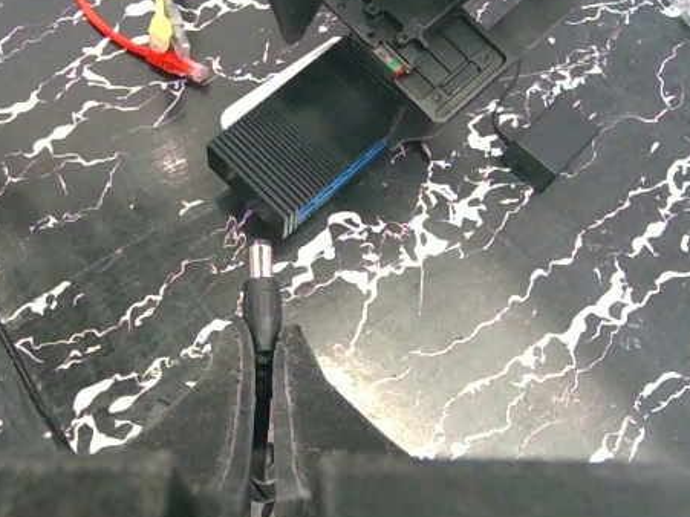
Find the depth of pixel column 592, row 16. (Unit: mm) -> Its depth is about 497 mm.
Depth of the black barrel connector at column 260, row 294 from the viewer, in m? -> Close to 0.139 m.
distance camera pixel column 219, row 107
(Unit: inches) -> Pixel column 219, row 107 sits about 17.2 in away.
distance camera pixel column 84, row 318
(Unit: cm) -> Close to 37.8 cm.
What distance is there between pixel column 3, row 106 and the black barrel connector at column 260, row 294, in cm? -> About 36.7 cm, straight-line.
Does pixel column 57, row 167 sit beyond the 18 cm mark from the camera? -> Yes
